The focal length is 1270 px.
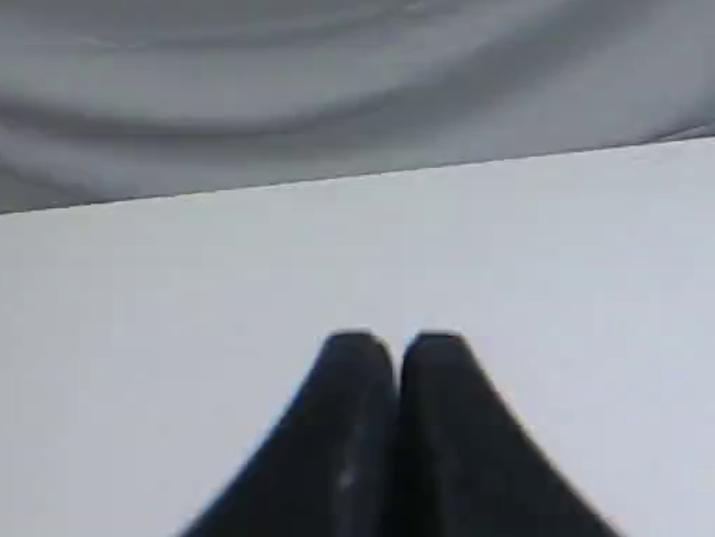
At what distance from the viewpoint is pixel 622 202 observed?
2.137ft

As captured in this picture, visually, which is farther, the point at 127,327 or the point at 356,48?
the point at 356,48

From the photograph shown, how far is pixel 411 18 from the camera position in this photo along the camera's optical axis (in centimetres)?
128.0

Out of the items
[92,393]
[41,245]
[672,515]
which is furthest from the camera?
[41,245]

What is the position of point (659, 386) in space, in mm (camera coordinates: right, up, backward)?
(122, -47, -522)

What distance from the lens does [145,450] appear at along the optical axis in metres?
0.53

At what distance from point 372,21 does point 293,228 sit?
0.66 meters

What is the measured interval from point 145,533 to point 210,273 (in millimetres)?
182

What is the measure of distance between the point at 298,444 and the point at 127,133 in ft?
4.30

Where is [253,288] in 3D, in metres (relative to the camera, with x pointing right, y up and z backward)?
(-0.050, -0.009, -0.622)

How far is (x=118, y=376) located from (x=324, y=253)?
0.12 m

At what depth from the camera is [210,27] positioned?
1.30m

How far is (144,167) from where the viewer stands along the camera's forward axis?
1.40 m

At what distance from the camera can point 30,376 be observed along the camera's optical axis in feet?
1.91

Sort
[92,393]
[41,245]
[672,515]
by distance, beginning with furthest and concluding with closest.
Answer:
1. [41,245]
2. [92,393]
3. [672,515]

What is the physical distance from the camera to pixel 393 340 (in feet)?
1.87

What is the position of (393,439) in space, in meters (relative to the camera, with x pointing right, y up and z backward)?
(0.003, -0.013, -0.099)

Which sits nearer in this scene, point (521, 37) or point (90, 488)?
point (90, 488)

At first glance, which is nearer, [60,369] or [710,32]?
[60,369]

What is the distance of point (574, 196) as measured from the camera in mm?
663

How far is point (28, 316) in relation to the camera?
630 mm

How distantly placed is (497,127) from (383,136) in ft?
0.41

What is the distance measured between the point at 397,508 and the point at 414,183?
1.965ft
